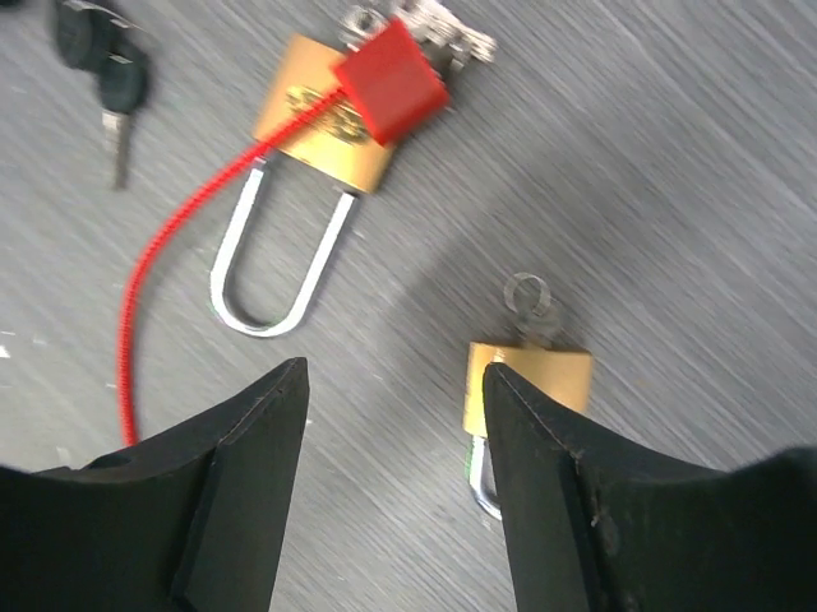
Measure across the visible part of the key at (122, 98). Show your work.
Real size ≈ 6.3 cm
Edges: (122, 42), (122, 188)
Size in pixels = 188 − 42 = 146 px
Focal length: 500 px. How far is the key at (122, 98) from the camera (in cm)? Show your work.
Distance = focal length × real size ÷ size in pixels = 500 × 6.3 ÷ 146 = 21.6 cm
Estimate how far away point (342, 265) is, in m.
0.223
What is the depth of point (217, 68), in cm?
22.1
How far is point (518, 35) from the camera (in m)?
0.199
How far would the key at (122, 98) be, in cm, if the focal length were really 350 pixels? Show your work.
Distance = focal length × real size ÷ size in pixels = 350 × 6.3 ÷ 146 = 15.1 cm
